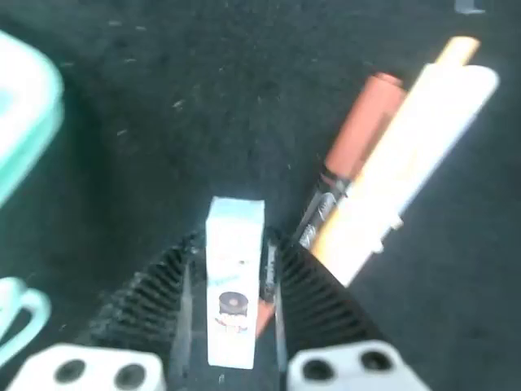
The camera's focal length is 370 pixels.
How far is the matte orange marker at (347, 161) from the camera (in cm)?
14.1
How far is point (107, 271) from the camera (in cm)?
18.5
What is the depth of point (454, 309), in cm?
18.9
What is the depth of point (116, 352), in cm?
7.8
